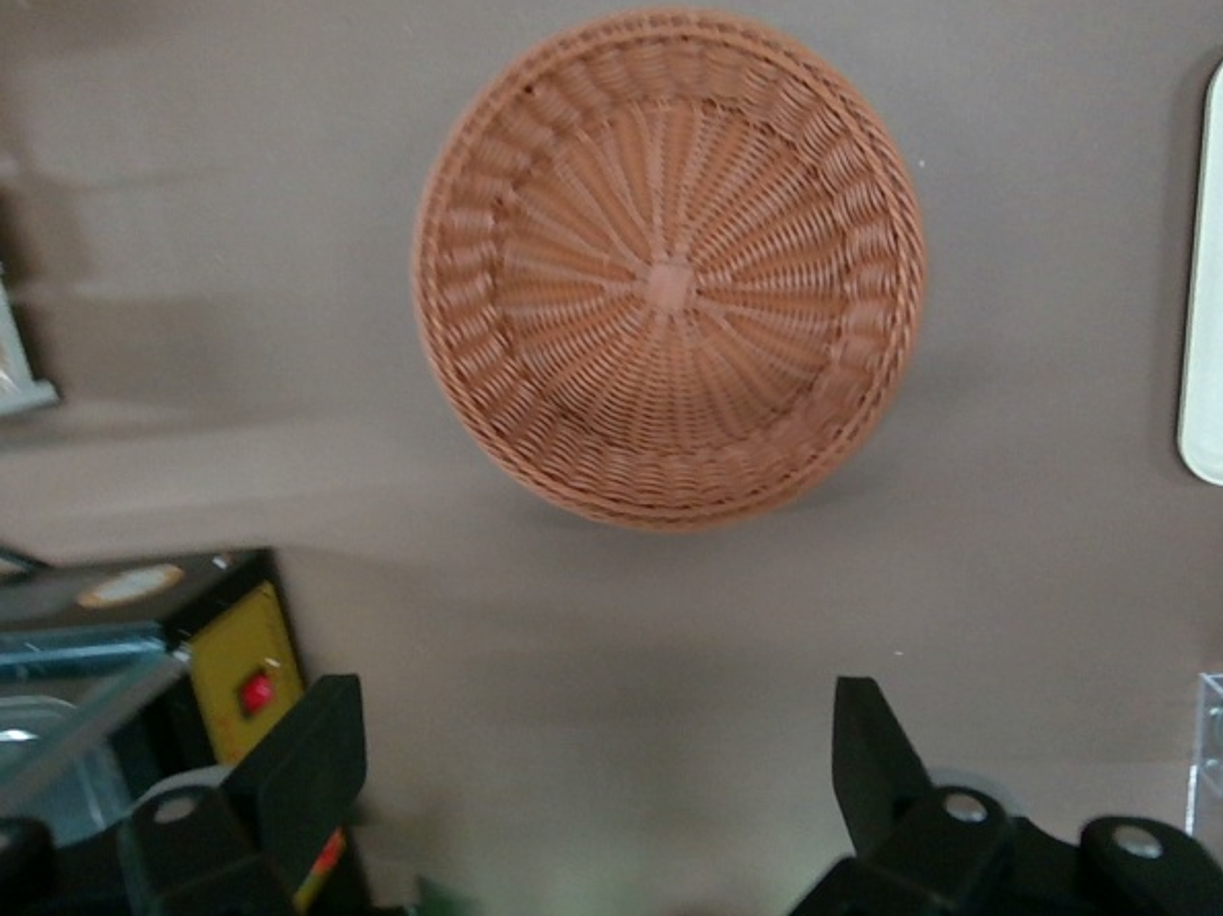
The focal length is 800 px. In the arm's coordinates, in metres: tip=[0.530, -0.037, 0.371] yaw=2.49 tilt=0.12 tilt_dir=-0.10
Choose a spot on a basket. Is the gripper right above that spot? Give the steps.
Basket: pixel (670, 268)
Going straight down, the gripper lands at: (701, 384)
Error right in the image: about -0.019 m
Error up in the image: about 0.074 m
Image right, in the arm's axes = (cos(yaw), sin(yaw)) = (cos(2.49), sin(2.49)) = (-0.795, 0.606)
Image up, in the arm's axes = (-sin(yaw), cos(yaw)) = (-0.606, -0.795)
Move = error right * image right + error up * image up = -0.019 * (-0.795, 0.606) + 0.074 * (-0.606, -0.795) = (-0.030, -0.070) m
New position = tip + move = (0.530, -0.037) + (-0.030, -0.070) = (0.500, -0.107) m
Distance to move = sqrt((-0.030)^2 + (-0.070)^2) = 0.076 m
Lined up (within 0.02 m)? 0.076 >= 0.02, so no
